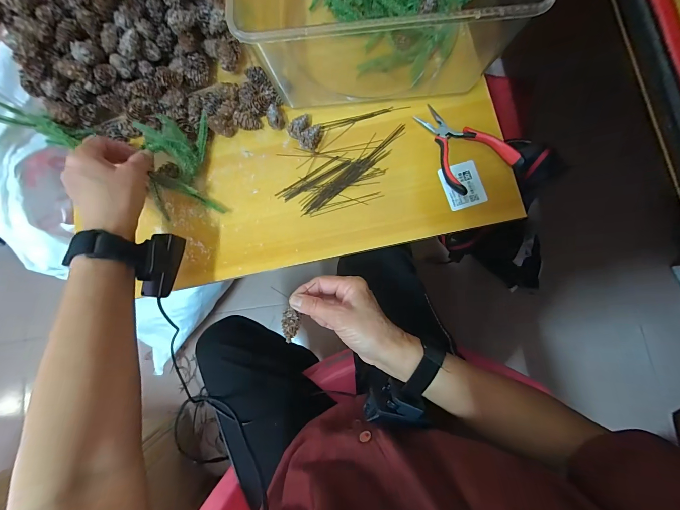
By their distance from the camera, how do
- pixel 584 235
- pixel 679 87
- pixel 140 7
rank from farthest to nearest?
1. pixel 584 235
2. pixel 140 7
3. pixel 679 87

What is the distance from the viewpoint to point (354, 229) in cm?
38.1

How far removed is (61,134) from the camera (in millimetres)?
385

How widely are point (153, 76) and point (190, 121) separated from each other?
0.07m

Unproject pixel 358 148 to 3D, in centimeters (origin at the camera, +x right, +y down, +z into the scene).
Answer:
(2.5, -14.7, 40.2)

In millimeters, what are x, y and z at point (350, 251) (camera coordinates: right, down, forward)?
(14, -5, 377)

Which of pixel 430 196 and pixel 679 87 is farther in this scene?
pixel 430 196

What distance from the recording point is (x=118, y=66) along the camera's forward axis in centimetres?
37.0

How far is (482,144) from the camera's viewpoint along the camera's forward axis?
1.261ft

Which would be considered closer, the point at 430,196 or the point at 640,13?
the point at 640,13

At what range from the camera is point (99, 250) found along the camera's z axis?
26.9 cm

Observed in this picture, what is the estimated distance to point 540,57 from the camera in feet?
2.68

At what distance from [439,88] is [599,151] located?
0.56 meters

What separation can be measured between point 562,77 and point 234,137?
34.41 inches

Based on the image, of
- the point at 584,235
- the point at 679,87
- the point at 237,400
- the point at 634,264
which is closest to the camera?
the point at 679,87

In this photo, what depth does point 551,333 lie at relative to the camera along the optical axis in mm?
770

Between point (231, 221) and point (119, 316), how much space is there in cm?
16.9

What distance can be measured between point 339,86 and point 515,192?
10.97 inches

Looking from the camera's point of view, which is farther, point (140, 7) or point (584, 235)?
point (584, 235)

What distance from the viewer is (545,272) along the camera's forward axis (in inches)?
31.41

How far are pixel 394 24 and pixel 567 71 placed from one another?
77.7 centimetres

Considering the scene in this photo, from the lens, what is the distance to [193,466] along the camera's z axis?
2.586ft

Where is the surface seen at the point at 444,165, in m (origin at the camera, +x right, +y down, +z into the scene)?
(0.138, -0.118, 0.385)
